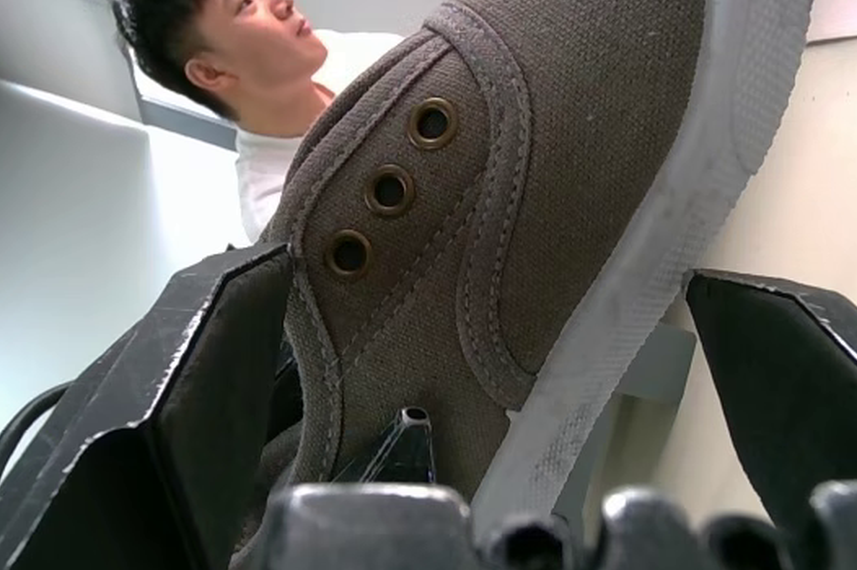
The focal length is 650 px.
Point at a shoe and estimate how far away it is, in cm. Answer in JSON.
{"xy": [502, 206], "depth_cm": 10.3}
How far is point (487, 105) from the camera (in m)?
0.103
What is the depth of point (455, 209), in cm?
10.5
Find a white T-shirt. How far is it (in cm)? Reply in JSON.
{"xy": [266, 157], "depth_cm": 91.9}
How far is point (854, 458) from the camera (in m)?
0.067
